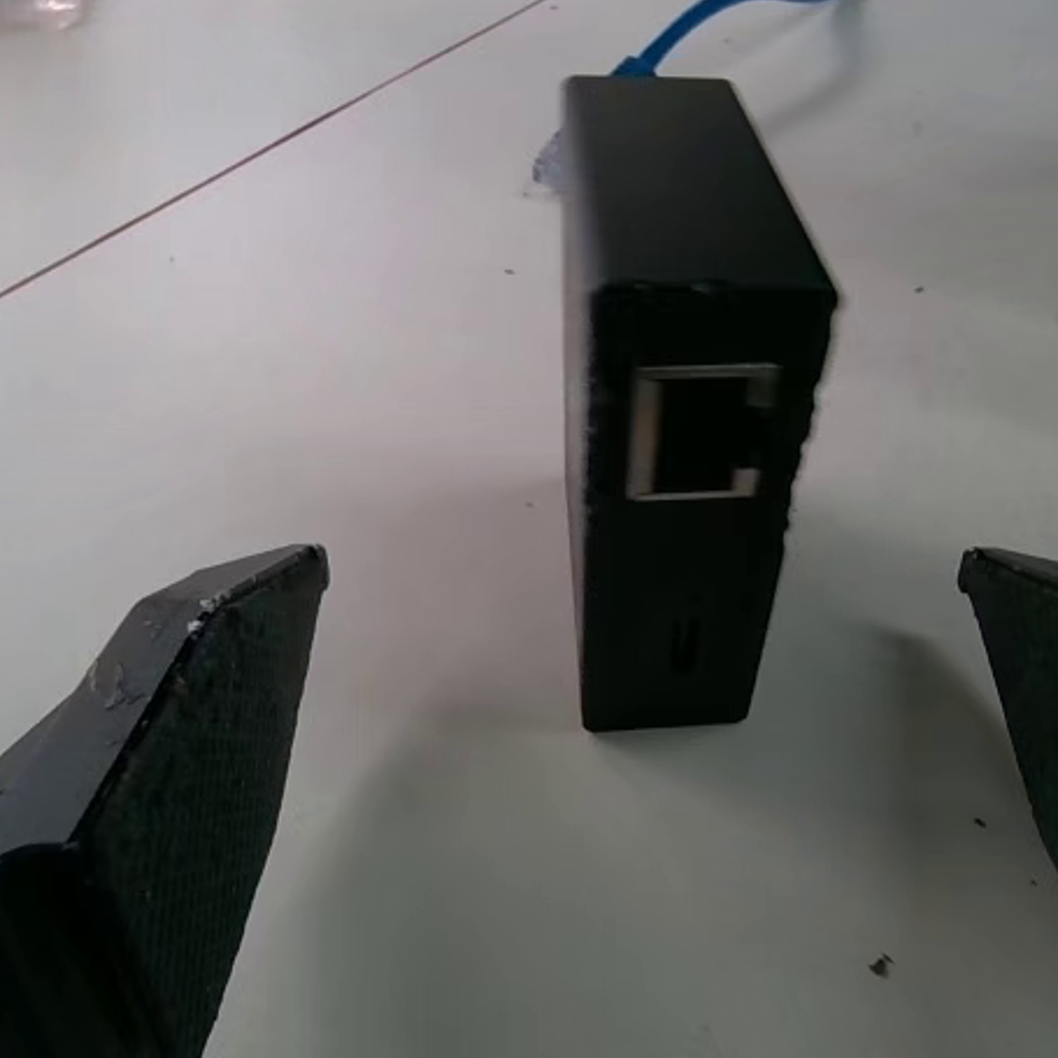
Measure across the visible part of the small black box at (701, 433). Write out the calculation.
Real size ≈ 7.1 cm
Opposite edges: (698, 81), (705, 723)
Size in pixels = √((705 - 698)² + (723 - 81)²) = 642 px
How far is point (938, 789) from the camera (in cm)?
9.8
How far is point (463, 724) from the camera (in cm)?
10.6
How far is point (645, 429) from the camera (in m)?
0.077
